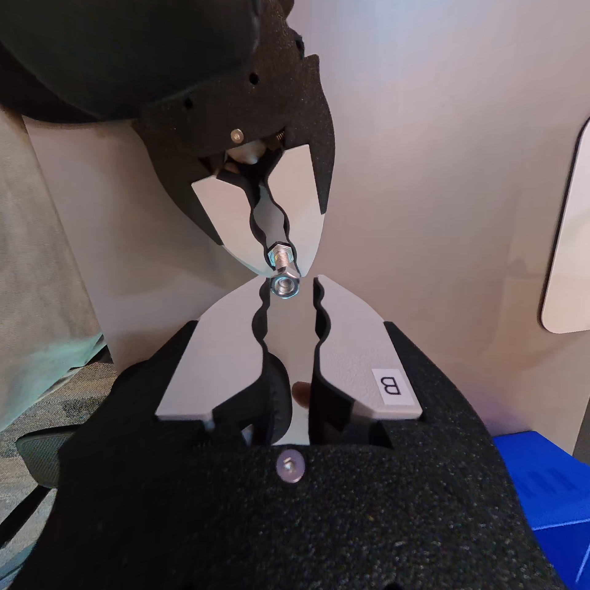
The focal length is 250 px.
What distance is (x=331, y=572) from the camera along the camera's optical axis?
3.8 centimetres

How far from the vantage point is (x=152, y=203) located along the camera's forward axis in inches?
8.47

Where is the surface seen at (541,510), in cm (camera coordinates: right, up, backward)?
(23.7, -20.7, -23.8)

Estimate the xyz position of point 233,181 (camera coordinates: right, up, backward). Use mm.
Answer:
(-34, 63, -137)

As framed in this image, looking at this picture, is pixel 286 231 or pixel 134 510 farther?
pixel 286 231

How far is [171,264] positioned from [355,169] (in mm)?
189

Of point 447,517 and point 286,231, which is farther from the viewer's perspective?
point 286,231

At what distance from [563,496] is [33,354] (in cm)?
49.9

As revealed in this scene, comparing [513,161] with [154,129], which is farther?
[513,161]

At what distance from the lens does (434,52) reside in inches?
7.80

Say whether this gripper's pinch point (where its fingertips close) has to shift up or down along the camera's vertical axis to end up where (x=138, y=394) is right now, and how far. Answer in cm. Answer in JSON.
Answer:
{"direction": "down", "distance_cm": 3.6}

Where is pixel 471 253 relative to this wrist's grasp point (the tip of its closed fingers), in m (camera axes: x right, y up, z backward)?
(0.181, 0.034, -0.107)

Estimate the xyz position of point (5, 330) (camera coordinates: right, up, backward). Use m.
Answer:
(-0.199, -0.025, -0.170)

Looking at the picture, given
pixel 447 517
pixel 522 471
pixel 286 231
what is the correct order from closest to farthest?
pixel 447 517 < pixel 286 231 < pixel 522 471

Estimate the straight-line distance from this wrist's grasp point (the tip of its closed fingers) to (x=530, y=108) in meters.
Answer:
0.268

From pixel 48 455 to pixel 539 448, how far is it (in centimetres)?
62.9

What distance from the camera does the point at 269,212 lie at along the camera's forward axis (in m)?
0.225

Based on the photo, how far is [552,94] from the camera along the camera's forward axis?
214 millimetres

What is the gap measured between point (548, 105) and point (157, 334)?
41.6 centimetres

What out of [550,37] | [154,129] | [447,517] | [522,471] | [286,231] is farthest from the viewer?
[522,471]

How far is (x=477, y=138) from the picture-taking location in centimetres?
22.0

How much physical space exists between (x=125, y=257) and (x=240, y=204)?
15.0 cm

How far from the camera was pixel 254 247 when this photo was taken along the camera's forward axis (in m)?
0.162

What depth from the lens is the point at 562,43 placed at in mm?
203

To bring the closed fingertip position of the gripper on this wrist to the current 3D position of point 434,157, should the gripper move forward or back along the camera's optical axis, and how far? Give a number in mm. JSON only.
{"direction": "forward", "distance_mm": 77}

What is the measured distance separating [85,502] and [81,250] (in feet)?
0.794

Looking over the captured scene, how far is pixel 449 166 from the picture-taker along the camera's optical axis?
0.225 metres
